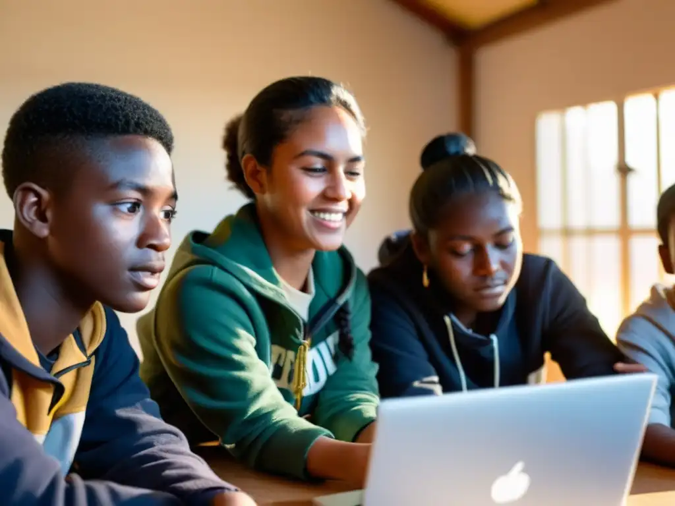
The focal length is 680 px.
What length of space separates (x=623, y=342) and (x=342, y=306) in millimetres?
476

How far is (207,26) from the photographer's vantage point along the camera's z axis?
2.71 meters

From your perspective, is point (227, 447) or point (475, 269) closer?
point (227, 447)

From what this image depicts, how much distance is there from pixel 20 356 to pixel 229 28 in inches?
91.0

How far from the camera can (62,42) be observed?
2.46m

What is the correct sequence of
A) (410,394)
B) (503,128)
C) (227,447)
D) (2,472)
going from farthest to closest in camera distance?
(503,128)
(410,394)
(227,447)
(2,472)

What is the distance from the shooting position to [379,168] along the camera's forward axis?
3.01 meters

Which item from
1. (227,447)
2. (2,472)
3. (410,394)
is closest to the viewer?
(2,472)

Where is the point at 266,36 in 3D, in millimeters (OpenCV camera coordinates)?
(-293, -895, 2826)

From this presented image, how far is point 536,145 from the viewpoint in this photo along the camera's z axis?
108 inches

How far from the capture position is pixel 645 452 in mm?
977

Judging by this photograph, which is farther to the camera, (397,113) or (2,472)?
(397,113)

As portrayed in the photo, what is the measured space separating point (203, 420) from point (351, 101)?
0.57 meters

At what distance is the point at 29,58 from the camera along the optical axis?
2.41 m

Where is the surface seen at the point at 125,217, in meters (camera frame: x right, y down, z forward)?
(-0.23, -0.04, 0.75)

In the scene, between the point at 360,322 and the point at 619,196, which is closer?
the point at 360,322

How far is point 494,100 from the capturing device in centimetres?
297

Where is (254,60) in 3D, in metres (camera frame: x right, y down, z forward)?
(-0.34, -0.79, 2.80)

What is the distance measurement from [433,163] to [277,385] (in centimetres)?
60

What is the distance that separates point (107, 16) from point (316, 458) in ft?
7.22

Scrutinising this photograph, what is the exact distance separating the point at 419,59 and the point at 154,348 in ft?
7.80

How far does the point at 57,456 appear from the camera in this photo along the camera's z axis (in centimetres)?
78

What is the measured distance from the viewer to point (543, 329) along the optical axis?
4.21 feet
